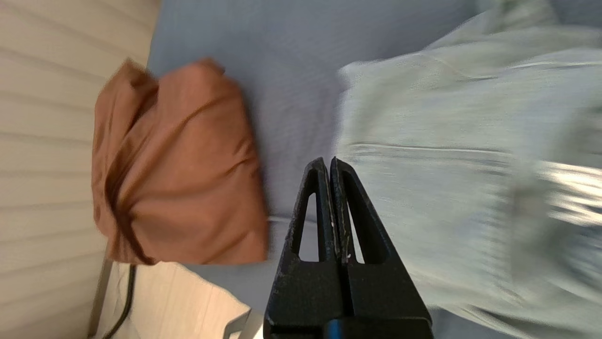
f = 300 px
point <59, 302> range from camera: 112.6 centimetres.
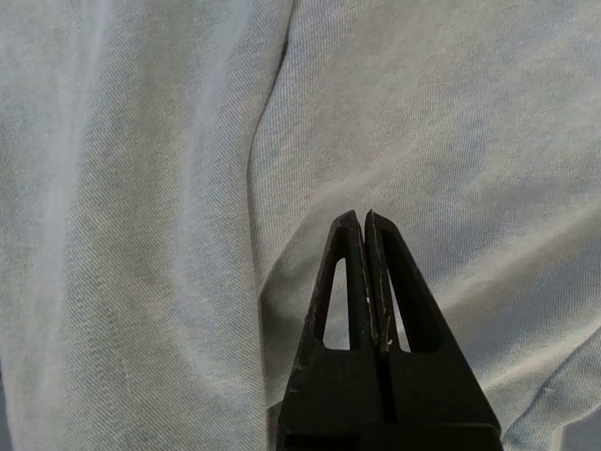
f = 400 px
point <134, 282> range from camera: 16.1 centimetres.
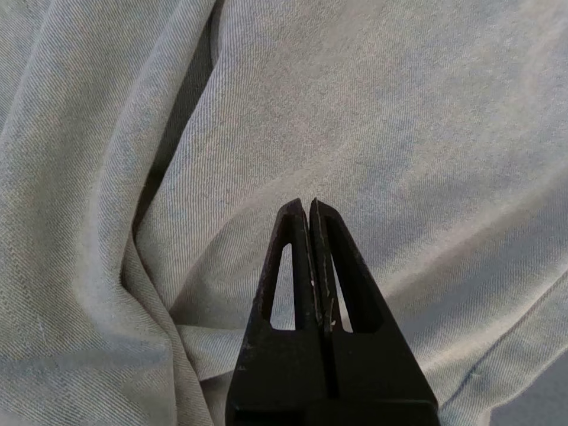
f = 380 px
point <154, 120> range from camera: 15.5 centimetres.
